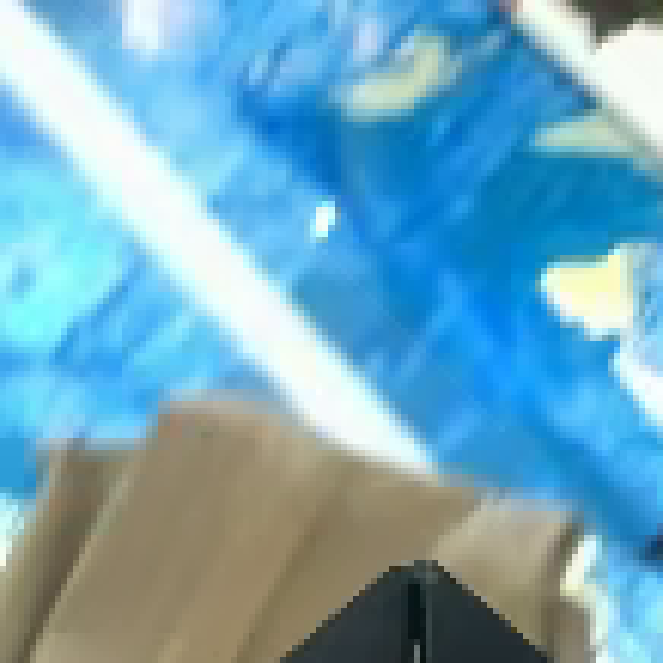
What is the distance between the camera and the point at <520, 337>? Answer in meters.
Its depth is about 0.912 m.

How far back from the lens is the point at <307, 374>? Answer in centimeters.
That's 83.3 cm.

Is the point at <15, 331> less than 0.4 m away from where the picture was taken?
No.

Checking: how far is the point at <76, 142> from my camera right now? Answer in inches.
Maybe 35.2 in.

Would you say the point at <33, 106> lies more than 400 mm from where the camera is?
Yes.

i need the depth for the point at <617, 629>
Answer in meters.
The camera is 0.789 m from the point at <617, 629>.

